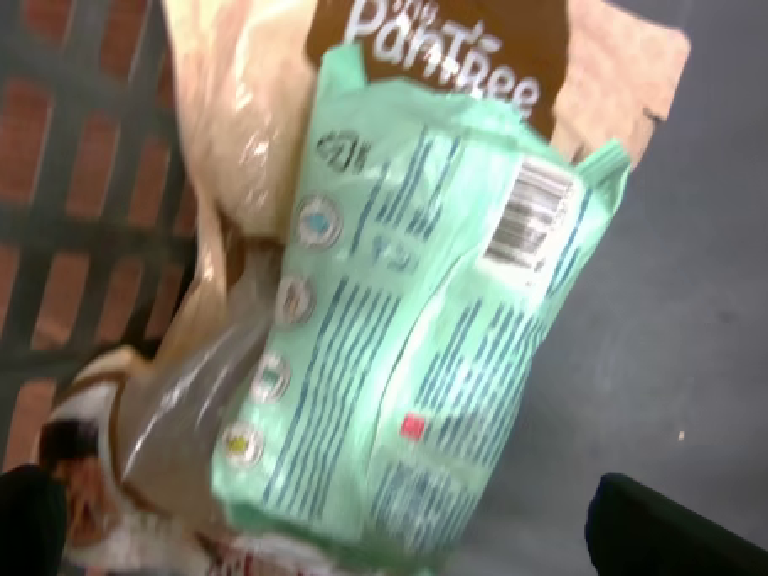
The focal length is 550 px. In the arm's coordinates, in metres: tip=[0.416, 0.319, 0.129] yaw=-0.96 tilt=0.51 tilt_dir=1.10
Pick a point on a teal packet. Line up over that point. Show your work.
Teal packet: pixel (448, 224)
Spot straight below the gripper: (360, 433)
Error right in the picture ≈ 0.021 m
Error up in the picture ≈ 0.053 m
Picture right, in the arm's axes = (cos(yaw), sin(yaw)) = (cos(-0.96), sin(-0.96)) = (0.574, -0.819)
Picture up, in the arm's axes = (-sin(yaw), cos(yaw)) = (0.819, 0.574)
Move = error right × picture right + error up × picture up = 0.021 × (0.574, -0.819) + 0.053 × (0.819, 0.574) = (0.055, 0.013) m
Target = tip + move = (0.416, 0.319) + (0.055, 0.013) = (0.471, 0.332) m
Length of the move = √(0.055² + 0.013²) = 0.057 m
Lined up already (within 0.02 m)? 0.057 ≥ 0.02, so no
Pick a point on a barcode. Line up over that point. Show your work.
Barcode: pixel (536, 208)
Spot straight below the gripper: (360, 433)
Error right in the picture ≈ 0.040 m
Error up in the picture ≈ 0.056 m
Picture right, in the arm's axes = (cos(yaw), sin(yaw)) = (cos(-0.96), sin(-0.96)) = (0.574, -0.819)
Picture up, in the arm's axes = (-sin(yaw), cos(yaw)) = (0.819, 0.574)
Move = error right × picture right + error up × picture up = 0.040 × (0.574, -0.819) + 0.056 × (0.819, 0.574) = (0.069, -0.001) m
Target = tip + move = (0.416, 0.319) + (0.069, -0.001) = (0.485, 0.318) m
Length of the move = √(0.069² + (-0.001)²) = 0.069 m
Lined up already (within 0.02 m)? 0.069 ≥ 0.02, so no
